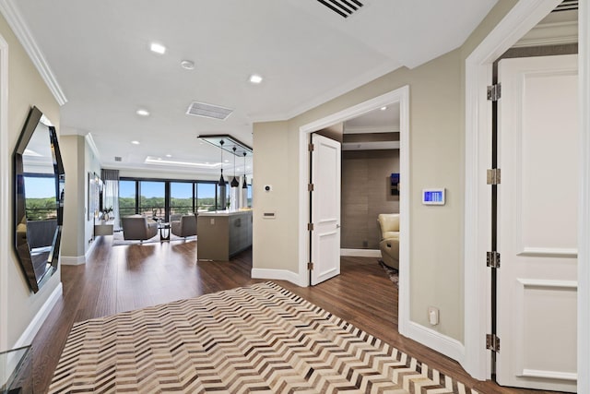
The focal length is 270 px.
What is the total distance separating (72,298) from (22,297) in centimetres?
133

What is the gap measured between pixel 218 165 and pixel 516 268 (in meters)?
10.1

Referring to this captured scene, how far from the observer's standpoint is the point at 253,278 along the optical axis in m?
4.35

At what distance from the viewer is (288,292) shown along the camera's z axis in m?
3.69

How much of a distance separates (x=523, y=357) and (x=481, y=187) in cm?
115

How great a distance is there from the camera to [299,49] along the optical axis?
240 centimetres

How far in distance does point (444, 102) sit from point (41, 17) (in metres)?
3.08

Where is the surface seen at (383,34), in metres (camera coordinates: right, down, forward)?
(0.63, -1.14, 1.92)

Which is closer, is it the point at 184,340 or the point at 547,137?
the point at 547,137

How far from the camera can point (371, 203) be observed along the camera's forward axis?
6.01m

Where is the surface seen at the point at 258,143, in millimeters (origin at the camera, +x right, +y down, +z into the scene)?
(-579, -851, 4340)

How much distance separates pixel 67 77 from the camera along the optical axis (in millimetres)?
2916

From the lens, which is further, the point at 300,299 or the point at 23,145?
the point at 300,299

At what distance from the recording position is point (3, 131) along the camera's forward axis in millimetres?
1850

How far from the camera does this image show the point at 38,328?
258 cm

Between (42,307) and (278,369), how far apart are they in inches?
102

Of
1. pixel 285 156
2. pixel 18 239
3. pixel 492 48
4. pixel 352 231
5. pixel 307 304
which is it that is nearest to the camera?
pixel 492 48

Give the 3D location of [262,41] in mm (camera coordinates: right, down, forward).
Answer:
(-273, -1292, 2275)

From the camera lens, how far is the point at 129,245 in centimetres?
740

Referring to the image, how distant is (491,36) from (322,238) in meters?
3.01

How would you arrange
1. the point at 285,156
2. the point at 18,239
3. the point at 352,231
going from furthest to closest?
the point at 352,231, the point at 285,156, the point at 18,239

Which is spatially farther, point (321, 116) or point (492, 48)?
point (321, 116)

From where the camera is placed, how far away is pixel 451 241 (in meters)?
2.15
